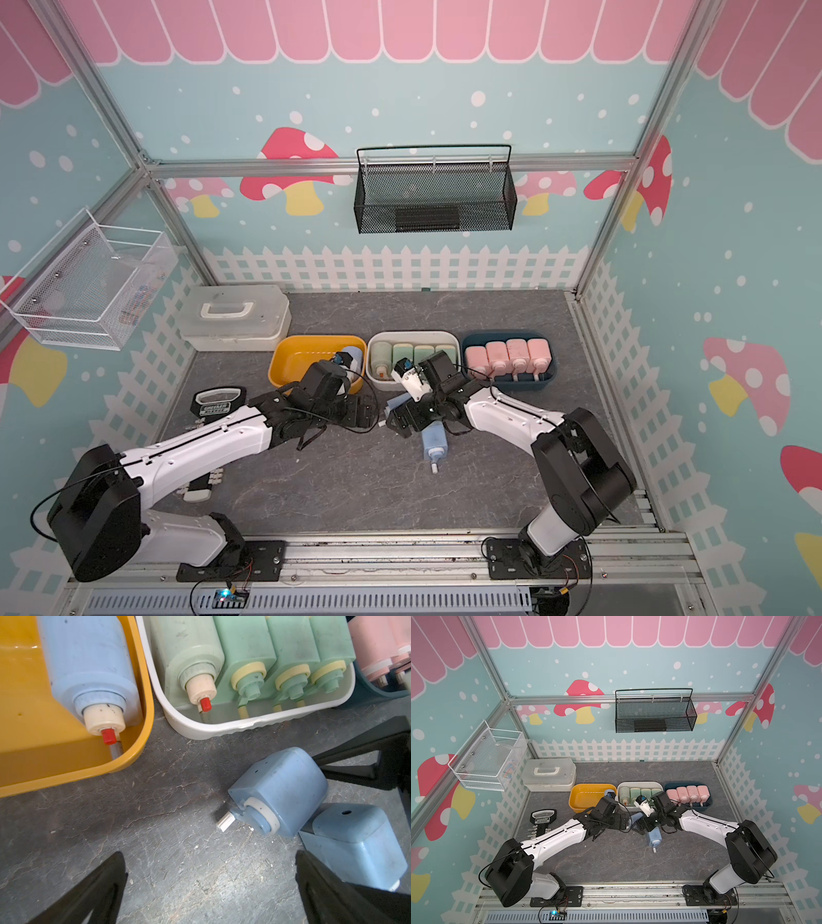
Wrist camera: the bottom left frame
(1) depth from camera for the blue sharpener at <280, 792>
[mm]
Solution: 145 millimetres
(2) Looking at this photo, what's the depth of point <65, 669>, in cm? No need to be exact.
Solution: 11 centimetres
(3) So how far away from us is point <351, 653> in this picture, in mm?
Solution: 184 millimetres
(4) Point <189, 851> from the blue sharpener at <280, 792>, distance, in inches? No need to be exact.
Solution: 5 inches
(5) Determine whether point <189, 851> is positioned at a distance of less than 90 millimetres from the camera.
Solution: No
